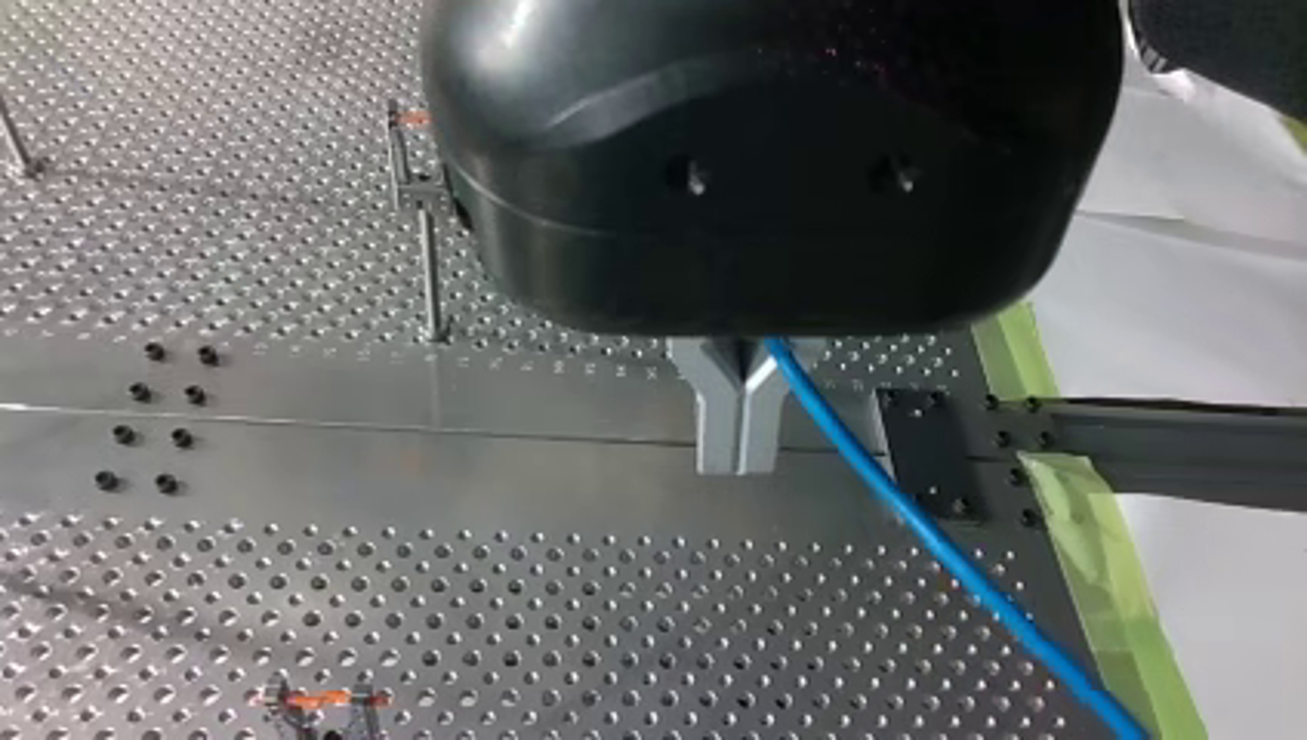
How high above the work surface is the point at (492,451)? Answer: about 0.0 inches
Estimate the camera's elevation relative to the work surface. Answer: about 18.2 inches
